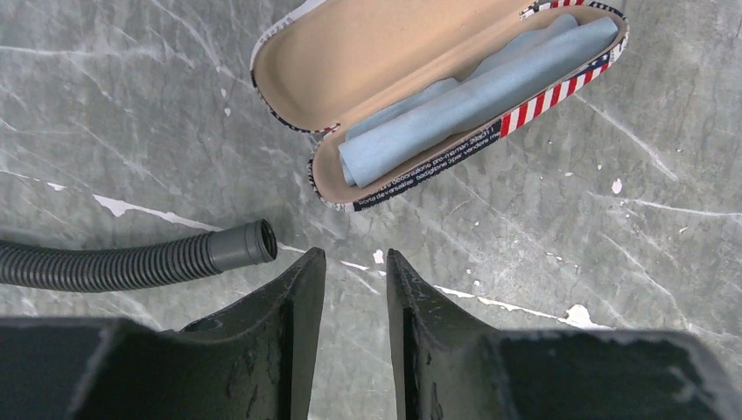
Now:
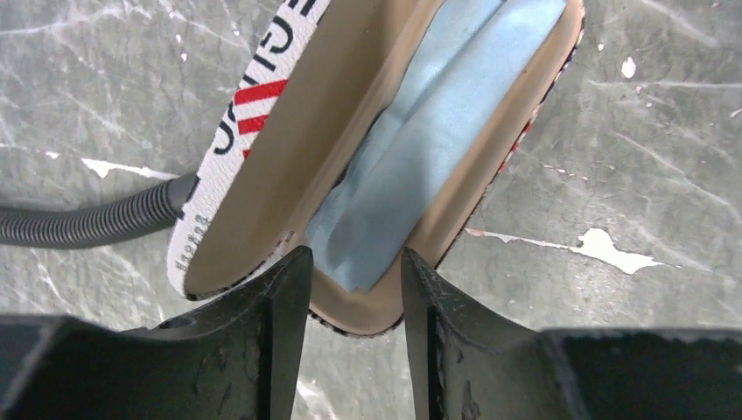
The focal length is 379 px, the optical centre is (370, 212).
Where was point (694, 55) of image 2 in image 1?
[661, 184]
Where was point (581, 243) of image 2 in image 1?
[567, 315]
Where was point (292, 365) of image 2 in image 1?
on the gripper
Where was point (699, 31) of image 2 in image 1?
[666, 168]
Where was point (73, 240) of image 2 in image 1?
[86, 282]
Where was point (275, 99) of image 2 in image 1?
moved
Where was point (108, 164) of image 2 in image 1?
[125, 204]
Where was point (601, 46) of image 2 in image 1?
[600, 167]
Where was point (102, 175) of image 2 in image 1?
[117, 214]
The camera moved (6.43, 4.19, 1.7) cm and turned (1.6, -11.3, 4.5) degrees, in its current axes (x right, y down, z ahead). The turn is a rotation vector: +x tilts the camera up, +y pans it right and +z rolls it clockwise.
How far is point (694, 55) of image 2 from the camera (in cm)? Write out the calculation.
In image 1: (661, 184)
Lens distortion: small
Corrected for the turn = (661, 184) rotated by (-1.6, 11.3, -4.5) degrees = (798, 159)
Disparity in x = 798 - 694 = 104 px
Pixels from centre = 798 - 370 = 428 px
Depth = (focal length · move right - pixels from centre · move ahead) / disparity = (379 · 6.43 - 428 · 1.7) / 104 = (2436.97 - 727.6) / 104 = 1709.37 / 104 = 16.4 cm
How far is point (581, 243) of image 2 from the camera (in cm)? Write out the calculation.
In image 1: (567, 315)
Lens distortion: small
Corrected for the turn = (567, 315) rotated by (-1.6, 11.3, -4.5) degrees = (686, 320)
Disparity in x = 686 - 581 = 105 px
Pixels from centre = 686 - 370 = 316 px
Depth = (focal length · move right - pixels from centre · move ahead) / disparity = (379 · 6.43 - 316 · 1.7) / 105 = (2436.97 - 537.2) / 105 = 1899.77 / 105 = 18.1 cm
